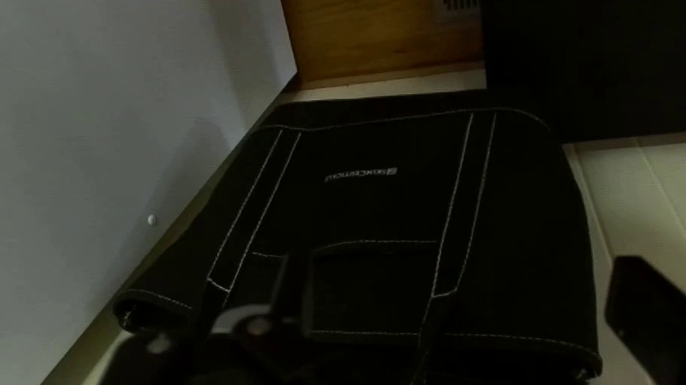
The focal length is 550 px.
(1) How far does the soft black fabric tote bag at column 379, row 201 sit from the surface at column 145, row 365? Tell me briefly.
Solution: approx 18.1 inches
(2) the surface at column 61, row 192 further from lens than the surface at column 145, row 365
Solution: Yes.
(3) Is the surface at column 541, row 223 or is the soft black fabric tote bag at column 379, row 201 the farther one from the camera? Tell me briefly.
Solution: The soft black fabric tote bag at column 379, row 201.
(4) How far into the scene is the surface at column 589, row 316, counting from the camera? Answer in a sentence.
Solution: It's roughly 16.4 inches from the lens.
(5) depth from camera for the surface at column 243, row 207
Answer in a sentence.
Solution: Its depth is about 23.4 inches.
